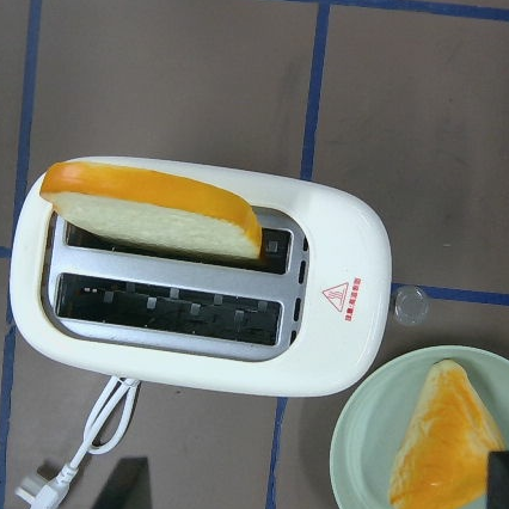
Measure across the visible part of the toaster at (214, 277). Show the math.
Actual size ~ 21.8 cm
Edge pixels: (12, 252), (387, 299)
Apparent size = sqrt((387 - 12)**2 + (299 - 252)**2) = 378 px
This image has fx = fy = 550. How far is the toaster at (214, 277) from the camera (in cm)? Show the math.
Depth = focal length * actual size / apparent size = 550 * 21.8 / 378 = 31.7 cm
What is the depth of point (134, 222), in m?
0.281
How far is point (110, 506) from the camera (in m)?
0.118
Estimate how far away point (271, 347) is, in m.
0.320
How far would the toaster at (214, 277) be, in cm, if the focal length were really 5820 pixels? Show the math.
Depth = focal length * actual size / apparent size = 5820 * 21.8 / 378 = 335.7 cm
